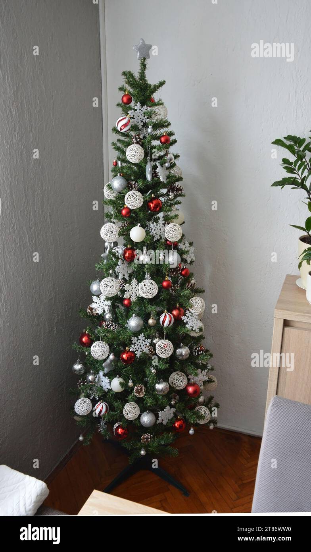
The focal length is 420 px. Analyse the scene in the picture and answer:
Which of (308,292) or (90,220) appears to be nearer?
(308,292)

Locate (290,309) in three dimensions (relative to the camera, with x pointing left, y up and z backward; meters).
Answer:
(-0.52, -0.13, -1.63)

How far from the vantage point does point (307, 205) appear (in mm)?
1914

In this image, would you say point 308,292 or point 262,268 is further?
point 262,268

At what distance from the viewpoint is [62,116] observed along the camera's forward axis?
1.94 meters

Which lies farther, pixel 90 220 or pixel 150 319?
pixel 90 220

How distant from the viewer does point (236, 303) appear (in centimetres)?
227

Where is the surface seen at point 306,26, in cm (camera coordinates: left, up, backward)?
(-66, 109, -184)

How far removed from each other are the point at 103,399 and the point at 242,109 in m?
1.52

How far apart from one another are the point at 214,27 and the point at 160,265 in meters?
1.18

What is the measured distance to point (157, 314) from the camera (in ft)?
5.97

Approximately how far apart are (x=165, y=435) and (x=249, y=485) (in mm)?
554

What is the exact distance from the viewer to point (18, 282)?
1740mm

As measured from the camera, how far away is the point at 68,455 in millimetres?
2213

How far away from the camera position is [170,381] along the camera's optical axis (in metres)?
1.84

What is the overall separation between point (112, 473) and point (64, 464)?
10.0 inches

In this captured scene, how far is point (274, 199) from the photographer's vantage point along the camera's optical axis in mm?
2066

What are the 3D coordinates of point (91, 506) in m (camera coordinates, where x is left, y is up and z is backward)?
(0.14, -0.52, -0.95)

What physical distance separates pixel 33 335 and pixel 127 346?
0.43 metres

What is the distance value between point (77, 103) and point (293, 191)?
1130 millimetres

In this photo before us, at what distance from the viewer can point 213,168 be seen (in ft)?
7.07
